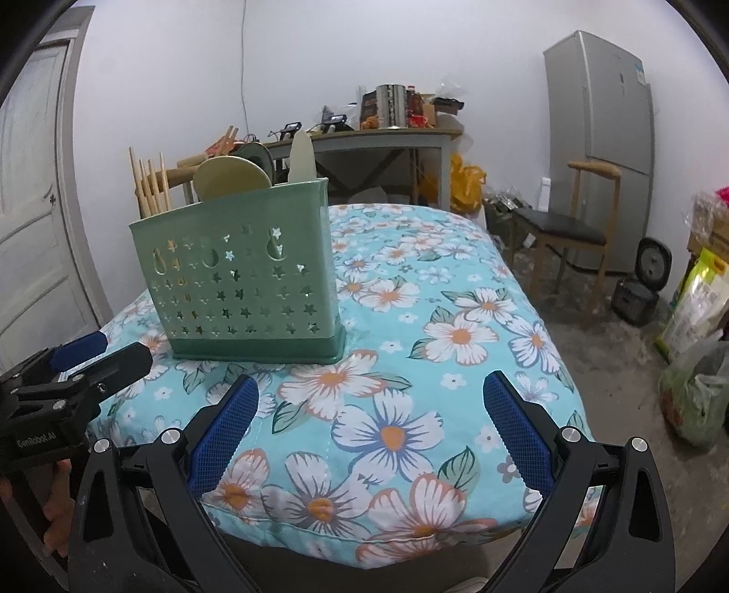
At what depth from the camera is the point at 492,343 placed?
220 mm

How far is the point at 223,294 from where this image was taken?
203 mm

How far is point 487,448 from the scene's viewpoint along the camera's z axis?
0.145 metres

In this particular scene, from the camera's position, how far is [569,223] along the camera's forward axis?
3.086 feet

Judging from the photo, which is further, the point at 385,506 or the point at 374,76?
the point at 374,76

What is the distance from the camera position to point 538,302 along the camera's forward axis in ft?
3.900

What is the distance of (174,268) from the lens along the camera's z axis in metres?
0.190

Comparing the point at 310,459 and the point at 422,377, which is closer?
the point at 310,459

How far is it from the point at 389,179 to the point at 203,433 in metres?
1.816

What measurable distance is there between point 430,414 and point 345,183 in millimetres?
1824

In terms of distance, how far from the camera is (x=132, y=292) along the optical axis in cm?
114.4

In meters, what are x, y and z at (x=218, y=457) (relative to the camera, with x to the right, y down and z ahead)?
(-0.048, 0.049, 0.067)

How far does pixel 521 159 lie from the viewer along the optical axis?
5.561 ft

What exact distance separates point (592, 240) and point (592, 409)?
60.3cm

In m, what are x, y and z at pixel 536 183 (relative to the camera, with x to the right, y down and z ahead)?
(1.251, -0.887, 1.750)

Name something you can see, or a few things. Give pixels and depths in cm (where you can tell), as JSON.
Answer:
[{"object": "cluttered desk", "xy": [392, 132], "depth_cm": 73.5}, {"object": "grey fridge", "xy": [602, 137]}]

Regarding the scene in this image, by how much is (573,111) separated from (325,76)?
5.880ft

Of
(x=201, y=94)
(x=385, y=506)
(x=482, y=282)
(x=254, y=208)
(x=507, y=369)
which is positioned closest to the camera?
(x=385, y=506)
